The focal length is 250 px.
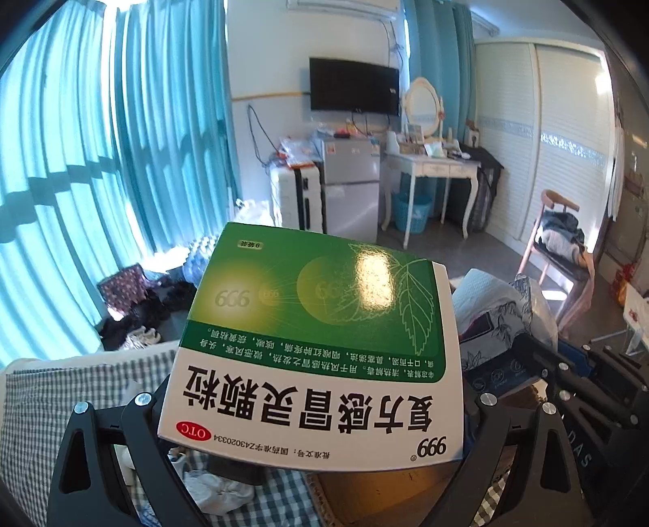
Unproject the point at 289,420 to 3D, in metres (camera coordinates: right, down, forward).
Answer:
(-0.007, 0.040, 0.062)

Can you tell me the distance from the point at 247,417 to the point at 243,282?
4.5cm

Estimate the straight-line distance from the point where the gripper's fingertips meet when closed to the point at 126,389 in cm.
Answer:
40.4

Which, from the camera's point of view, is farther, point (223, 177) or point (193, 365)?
point (223, 177)

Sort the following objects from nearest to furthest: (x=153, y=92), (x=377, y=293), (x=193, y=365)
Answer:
(x=193, y=365) < (x=377, y=293) < (x=153, y=92)

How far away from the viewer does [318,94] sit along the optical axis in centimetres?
138.2

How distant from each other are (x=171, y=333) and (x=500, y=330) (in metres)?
1.413

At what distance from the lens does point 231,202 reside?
176.8 centimetres

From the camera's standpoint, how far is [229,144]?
1.516 metres

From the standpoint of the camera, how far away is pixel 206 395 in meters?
0.062

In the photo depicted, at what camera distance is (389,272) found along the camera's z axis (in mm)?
94

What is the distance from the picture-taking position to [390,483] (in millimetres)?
211

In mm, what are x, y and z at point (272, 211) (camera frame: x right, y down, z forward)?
(-300, -484, 1745)

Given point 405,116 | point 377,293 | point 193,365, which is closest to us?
point 193,365

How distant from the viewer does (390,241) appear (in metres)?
1.901

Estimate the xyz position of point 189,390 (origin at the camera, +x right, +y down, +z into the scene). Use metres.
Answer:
(-0.037, 0.033, 0.062)

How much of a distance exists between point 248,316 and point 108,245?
71.65 inches

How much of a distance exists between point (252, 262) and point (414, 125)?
6.891 feet

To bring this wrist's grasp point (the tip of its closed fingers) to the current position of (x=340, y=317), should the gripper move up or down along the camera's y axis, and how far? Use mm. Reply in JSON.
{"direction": "up", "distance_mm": 22}

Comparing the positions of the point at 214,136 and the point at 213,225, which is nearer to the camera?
the point at 214,136

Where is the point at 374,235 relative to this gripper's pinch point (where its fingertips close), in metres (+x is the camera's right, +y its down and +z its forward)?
(0.444, -0.349, 1.668)

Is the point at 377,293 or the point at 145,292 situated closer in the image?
the point at 377,293

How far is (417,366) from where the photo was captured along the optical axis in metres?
0.075

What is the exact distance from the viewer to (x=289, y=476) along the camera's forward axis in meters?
0.229

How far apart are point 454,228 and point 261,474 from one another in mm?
2433

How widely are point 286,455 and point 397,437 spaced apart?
3.3cm

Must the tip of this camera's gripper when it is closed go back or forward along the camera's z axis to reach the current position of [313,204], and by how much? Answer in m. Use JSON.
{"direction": "forward", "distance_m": 1.383}
